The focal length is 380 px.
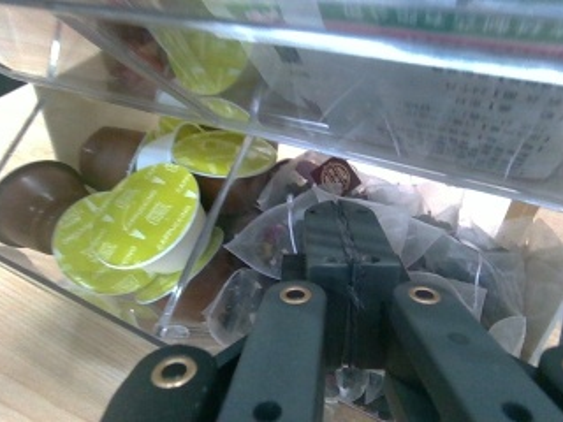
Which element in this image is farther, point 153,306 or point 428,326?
point 153,306

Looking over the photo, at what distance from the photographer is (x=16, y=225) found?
7.88 inches

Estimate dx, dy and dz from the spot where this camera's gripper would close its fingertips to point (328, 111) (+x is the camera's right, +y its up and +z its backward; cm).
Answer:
(-0.1, 3.7, -0.6)

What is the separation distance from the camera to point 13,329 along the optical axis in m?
0.246

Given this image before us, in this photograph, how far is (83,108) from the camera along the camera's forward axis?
0.225m

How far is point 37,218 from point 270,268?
4.78 inches

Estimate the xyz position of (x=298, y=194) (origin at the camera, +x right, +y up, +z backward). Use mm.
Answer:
(9, 8, -187)

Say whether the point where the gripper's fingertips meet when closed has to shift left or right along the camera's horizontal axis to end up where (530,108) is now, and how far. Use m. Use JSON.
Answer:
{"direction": "right", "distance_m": 0.038}

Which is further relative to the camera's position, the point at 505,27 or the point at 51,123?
the point at 51,123

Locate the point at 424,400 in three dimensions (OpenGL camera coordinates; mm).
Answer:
(24, -31, -61)

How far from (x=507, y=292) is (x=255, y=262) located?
108 mm

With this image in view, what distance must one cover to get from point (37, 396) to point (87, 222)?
10.5 centimetres

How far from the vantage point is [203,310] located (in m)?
0.176

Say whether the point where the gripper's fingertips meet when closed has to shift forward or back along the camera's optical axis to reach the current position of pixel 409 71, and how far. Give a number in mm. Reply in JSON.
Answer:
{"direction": "back", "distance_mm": 25}

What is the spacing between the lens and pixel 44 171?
20.9cm

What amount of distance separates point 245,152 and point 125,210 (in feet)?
0.197

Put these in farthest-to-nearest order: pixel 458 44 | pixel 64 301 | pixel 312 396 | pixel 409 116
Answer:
pixel 64 301 > pixel 409 116 > pixel 458 44 > pixel 312 396

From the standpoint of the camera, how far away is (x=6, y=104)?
473 mm

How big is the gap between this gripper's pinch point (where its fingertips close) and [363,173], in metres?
0.093

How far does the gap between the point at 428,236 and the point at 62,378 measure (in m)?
0.210

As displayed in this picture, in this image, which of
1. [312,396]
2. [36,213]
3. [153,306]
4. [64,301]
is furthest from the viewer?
[64,301]

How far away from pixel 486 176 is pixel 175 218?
0.120 m

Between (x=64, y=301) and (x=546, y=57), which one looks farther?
(x=64, y=301)

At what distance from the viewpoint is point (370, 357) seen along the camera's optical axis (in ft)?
0.257

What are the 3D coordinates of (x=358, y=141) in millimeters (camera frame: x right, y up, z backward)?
(25, 23, -124)

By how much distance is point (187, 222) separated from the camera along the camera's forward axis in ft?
0.531

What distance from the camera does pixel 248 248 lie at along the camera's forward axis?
0.176m
